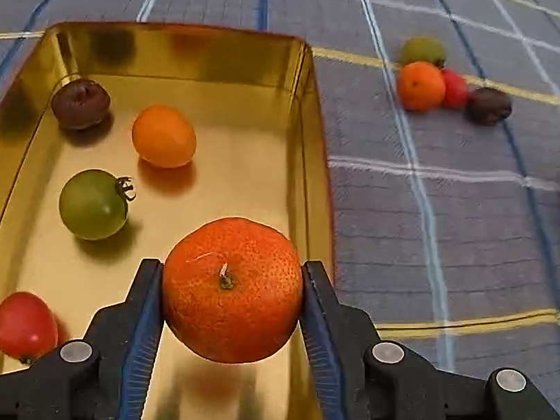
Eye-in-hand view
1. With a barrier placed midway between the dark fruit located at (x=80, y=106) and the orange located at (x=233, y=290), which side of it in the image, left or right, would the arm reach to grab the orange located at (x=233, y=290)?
right
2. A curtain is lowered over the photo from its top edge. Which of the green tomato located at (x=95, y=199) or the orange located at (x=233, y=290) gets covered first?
the green tomato
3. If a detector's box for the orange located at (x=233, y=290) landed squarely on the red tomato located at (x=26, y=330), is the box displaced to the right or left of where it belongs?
left
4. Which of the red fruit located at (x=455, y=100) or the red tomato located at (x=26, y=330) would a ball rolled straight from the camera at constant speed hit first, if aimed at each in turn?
the red tomato
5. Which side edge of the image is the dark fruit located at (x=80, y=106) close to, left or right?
left
